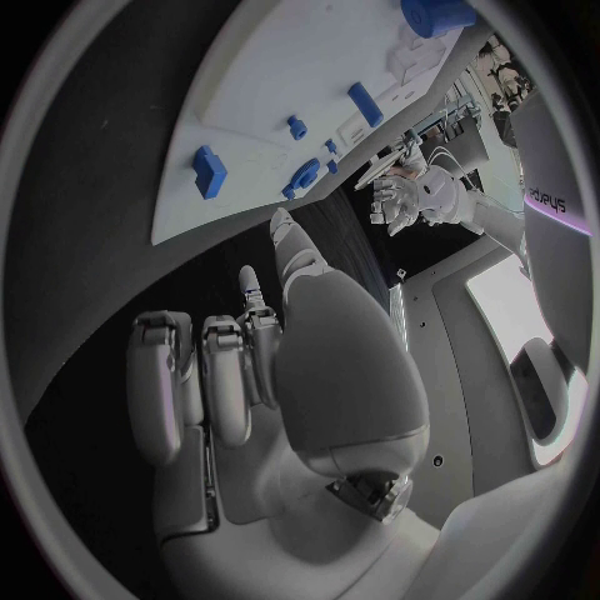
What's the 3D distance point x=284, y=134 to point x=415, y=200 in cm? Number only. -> 33.4
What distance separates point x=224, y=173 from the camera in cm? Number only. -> 9.6
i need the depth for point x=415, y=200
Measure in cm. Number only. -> 30.1
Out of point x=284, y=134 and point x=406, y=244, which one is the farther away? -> point x=406, y=244
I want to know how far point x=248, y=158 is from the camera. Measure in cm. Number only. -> 13.7
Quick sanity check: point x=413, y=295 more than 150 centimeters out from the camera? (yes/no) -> yes
